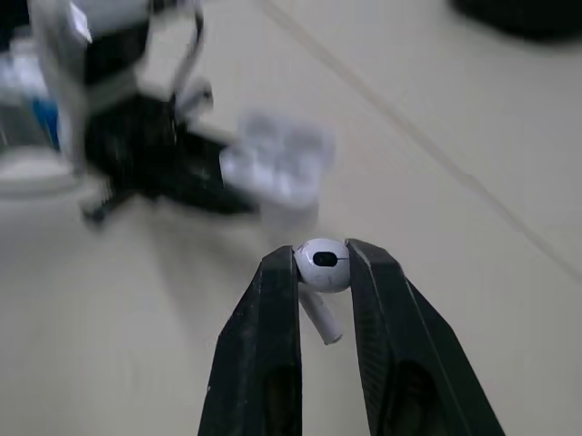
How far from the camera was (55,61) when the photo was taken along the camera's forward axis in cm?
16.1

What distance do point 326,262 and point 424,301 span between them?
0.030m

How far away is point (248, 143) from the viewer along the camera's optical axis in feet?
0.605

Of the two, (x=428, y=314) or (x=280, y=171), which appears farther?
(x=280, y=171)

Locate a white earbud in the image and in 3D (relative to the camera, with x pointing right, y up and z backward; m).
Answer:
[320, 261], at (0.008, -0.011, -0.096)

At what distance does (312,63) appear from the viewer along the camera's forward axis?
0.422m

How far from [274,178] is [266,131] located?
2.9 cm

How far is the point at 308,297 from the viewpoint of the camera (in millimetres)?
99

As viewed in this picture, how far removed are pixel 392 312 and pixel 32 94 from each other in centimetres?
23.0

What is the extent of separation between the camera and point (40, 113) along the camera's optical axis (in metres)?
0.201

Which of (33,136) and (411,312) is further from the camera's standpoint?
(33,136)

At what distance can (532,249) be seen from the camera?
260mm

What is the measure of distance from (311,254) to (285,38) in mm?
434

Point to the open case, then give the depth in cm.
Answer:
[278, 168], 17.6 cm

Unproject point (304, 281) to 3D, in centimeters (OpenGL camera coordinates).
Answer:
(0.3, -1.7, -9.4)

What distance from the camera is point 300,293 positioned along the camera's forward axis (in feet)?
0.321

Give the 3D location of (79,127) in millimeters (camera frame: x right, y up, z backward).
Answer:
(-115, 49, -190)

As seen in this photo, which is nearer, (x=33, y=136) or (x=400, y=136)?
(x=33, y=136)

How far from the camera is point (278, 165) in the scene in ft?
0.580
